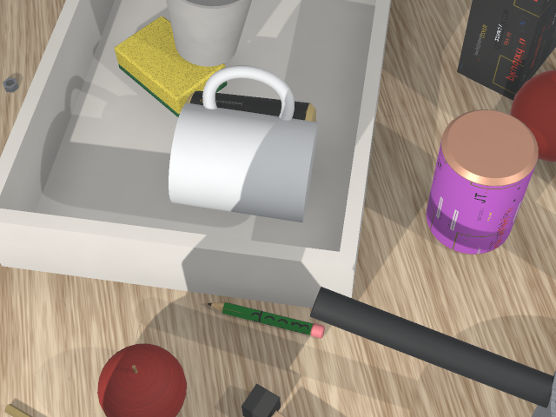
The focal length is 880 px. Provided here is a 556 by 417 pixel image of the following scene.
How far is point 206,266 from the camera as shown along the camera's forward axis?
692 millimetres

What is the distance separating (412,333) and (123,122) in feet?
1.246

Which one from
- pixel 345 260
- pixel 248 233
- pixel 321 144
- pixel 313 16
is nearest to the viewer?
pixel 345 260

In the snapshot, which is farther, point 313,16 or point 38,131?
point 313,16

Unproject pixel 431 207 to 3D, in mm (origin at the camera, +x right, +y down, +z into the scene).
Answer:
(129, -1, 737)

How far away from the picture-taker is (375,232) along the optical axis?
29.97 inches

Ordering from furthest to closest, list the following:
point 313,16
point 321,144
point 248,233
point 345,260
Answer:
1. point 313,16
2. point 321,144
3. point 248,233
4. point 345,260

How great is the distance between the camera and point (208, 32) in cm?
78.0

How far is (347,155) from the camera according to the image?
0.804m

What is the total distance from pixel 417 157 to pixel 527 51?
0.443ft

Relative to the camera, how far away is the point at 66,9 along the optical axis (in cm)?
81.5

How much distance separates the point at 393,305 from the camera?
72.2 centimetres

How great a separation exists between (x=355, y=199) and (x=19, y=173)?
28.2 cm

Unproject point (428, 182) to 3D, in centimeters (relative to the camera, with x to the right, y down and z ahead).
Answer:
(13.6, -2.4, 78.9)

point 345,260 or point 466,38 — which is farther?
point 466,38

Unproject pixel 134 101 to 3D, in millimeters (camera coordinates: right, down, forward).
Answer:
(-139, -104, 846)

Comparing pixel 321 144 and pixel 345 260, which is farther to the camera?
pixel 321 144

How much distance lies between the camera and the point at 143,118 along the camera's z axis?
834 mm

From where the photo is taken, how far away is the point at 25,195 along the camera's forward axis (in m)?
0.752

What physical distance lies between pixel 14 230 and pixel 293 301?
0.230 metres

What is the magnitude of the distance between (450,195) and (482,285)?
9.1 centimetres

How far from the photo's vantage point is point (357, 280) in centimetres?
73.6

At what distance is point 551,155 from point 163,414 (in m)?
0.396
